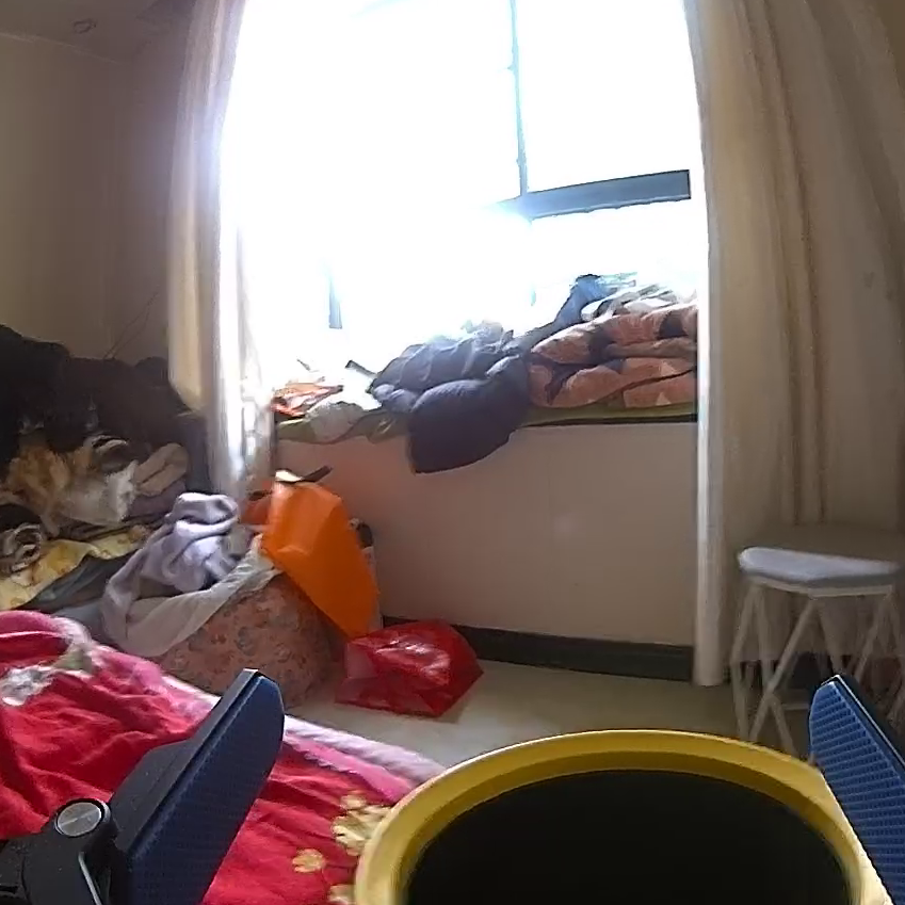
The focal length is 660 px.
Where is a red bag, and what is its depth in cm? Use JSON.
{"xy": [419, 666], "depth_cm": 155.0}
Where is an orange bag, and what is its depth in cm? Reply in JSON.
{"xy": [312, 546], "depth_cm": 157.6}
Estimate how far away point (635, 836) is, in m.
0.389
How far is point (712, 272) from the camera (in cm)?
115.5
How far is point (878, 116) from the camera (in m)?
1.065
